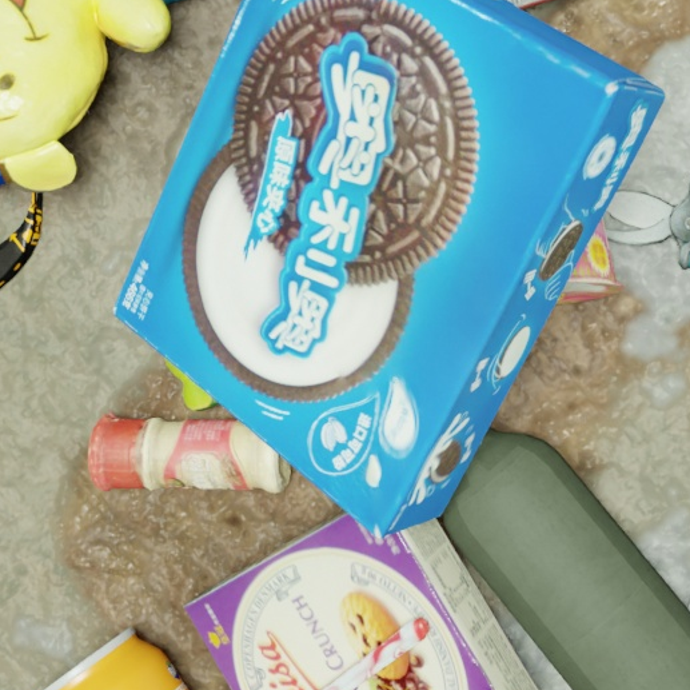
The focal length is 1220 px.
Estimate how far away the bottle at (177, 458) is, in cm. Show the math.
Opposite edges: (87, 462), (289, 465)
Actual size ≈ 11.1 cm
Size in the image = √((289 − 87)² + (465 − 462)²) = 202 px
Distance = focal length × actual size / size in the image = 1220 × 11.1 / 202 = 67.0 cm
